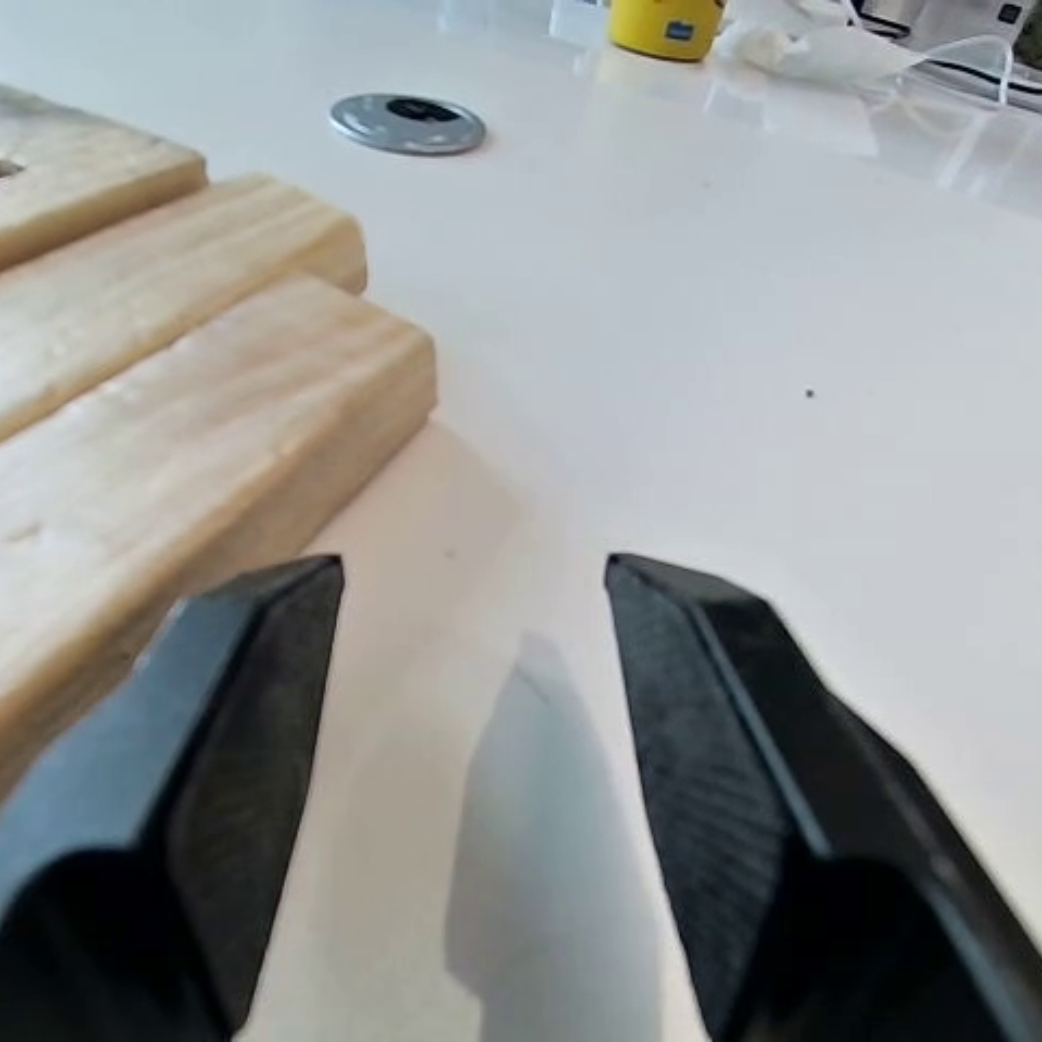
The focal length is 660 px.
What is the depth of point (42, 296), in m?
0.115
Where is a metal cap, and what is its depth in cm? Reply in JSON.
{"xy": [407, 120], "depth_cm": 25.4}
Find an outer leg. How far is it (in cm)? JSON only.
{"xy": [122, 478], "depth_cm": 9.2}
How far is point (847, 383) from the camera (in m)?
0.173
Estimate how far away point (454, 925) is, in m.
0.080
